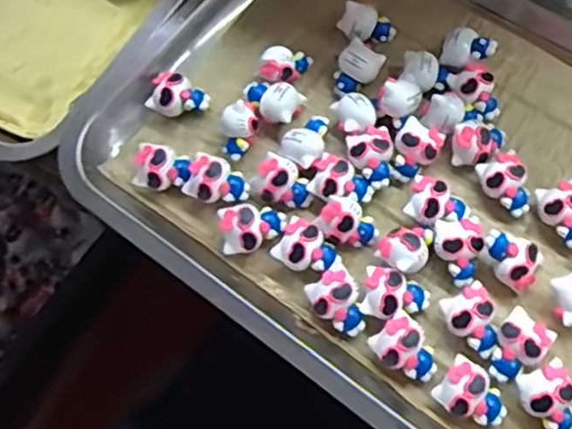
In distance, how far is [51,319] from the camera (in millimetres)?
586

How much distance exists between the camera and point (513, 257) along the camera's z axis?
1.101 feet

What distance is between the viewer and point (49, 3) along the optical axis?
0.48m

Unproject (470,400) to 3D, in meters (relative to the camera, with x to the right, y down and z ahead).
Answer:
(0.089, 0.088, 0.320)

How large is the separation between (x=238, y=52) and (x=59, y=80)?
0.12 m

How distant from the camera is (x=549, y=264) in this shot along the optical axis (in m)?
0.35

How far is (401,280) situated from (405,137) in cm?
8.2

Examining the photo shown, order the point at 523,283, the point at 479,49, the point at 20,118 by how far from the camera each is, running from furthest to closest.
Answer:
the point at 20,118, the point at 479,49, the point at 523,283

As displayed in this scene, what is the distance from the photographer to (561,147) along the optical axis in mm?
370

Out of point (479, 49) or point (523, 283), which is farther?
point (479, 49)

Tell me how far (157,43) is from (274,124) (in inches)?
3.75

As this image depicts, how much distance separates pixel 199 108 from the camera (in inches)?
16.56

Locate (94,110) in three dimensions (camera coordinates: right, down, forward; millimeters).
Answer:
(-112, -65, 431)

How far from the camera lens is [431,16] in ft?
1.38

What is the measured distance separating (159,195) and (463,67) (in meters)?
0.20

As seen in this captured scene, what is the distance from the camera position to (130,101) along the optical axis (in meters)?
0.43

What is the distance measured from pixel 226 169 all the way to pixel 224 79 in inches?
2.87

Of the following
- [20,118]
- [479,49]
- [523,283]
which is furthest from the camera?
[20,118]

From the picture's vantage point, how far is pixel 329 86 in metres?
0.42

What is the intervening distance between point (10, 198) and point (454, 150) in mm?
495

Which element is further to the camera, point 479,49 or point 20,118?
point 20,118

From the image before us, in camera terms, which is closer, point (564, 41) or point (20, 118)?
point (564, 41)

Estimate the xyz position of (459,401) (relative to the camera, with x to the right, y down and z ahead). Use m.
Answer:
(0.084, 0.089, 0.321)
